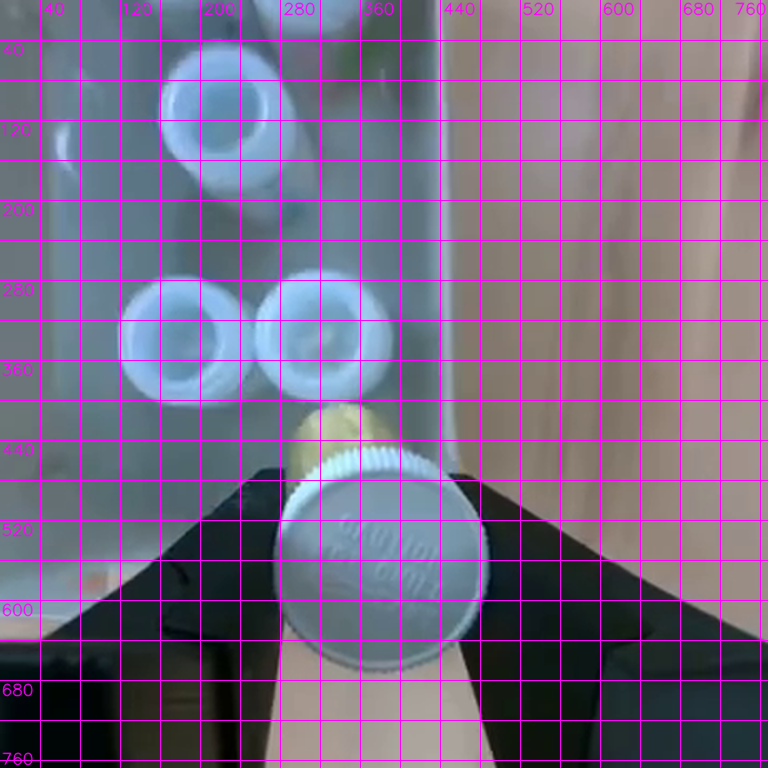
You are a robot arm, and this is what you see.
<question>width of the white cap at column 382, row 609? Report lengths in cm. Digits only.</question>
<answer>2.5</answer>
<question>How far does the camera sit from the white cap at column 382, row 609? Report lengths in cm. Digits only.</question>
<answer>7.9</answer>
